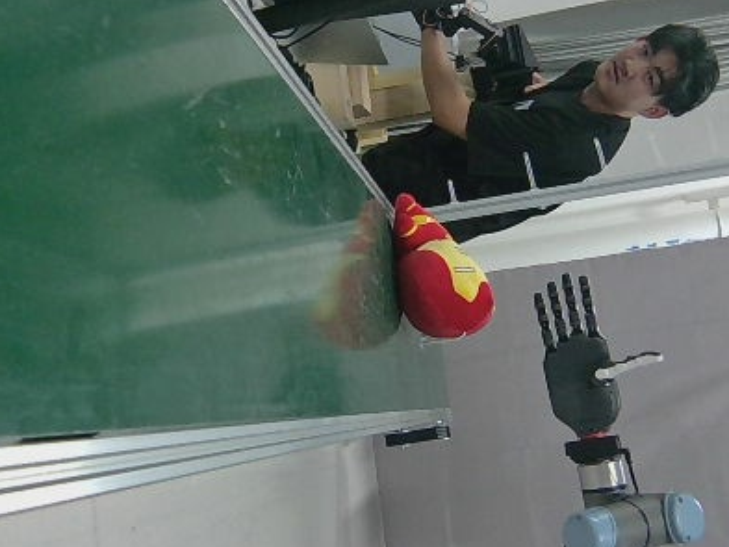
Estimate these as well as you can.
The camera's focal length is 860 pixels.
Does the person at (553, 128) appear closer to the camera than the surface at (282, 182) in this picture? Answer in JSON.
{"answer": false}

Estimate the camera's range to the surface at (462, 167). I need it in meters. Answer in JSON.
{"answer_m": 1.97}

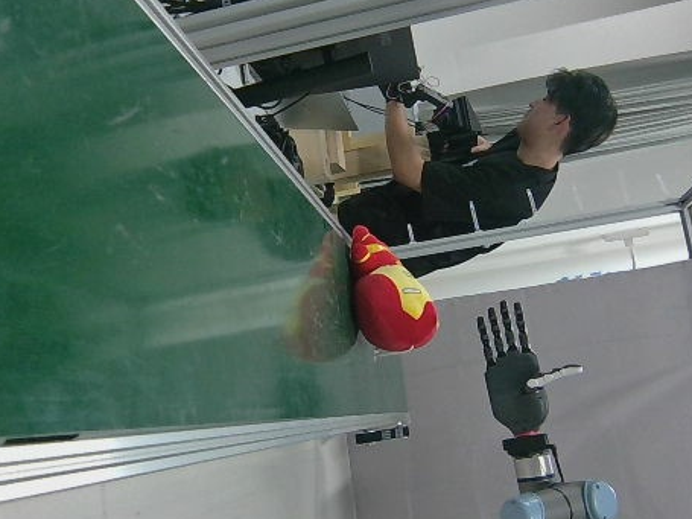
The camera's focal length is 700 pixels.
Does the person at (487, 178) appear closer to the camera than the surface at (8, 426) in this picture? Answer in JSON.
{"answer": false}

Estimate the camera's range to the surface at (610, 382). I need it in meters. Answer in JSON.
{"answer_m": 1.68}

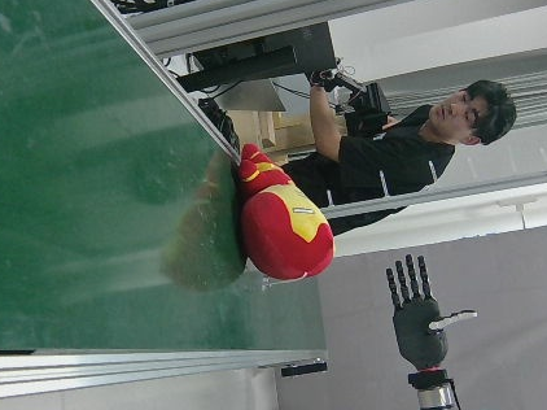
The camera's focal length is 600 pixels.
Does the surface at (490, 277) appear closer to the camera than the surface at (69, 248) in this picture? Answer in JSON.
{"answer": false}

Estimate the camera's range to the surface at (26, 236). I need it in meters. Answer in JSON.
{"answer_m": 0.29}

